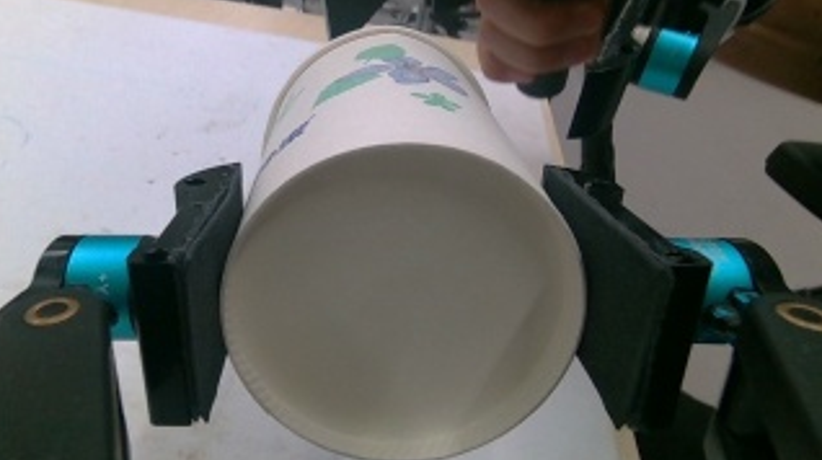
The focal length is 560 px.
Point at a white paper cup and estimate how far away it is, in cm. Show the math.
Pixel: (404, 285)
Endpoints: (232, 352), (526, 170)
Size in the image = sqrt((526 - 232)^2 + (352 - 170)^2) = 346 px
Real size ≈ 5.2 cm
Depth = focal length * real size / size in the image = 560 * 5.2 / 346 = 8.4 cm
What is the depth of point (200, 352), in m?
0.082
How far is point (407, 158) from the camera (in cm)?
7.9
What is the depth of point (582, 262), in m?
0.084
